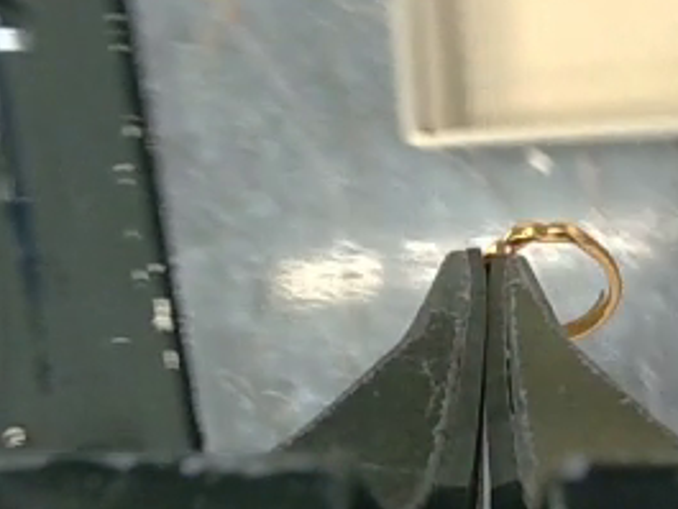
Q1. Which one's further back, the point at (474, 420) or the point at (487, 24)? Tell me briefly.
A1. The point at (487, 24) is further.

Q2. I'm wondering how far the point at (487, 24) is from the point at (454, 180). Roughly is fine. Tell me briefly.
A2. It comes to 0.06 m.

Q3. How much distance separates the camera from the point at (118, 19)? Roughly is fine. Tell me briefly.
A3. The camera is 0.39 m from the point at (118, 19).

Q4. i need the depth for the point at (454, 180)
Roughly is fine. Tell me briefly.
A4. About 0.35 m.

Q5. How much distance separates the camera from the point at (203, 47)? Roughly is fine. Tell me briefly.
A5. Roughly 0.38 m from the viewpoint.

Q6. Estimate the distance from the camera to the point at (546, 37). Roughly is fine. Tell me briefly.
A6. Close to 0.32 m.

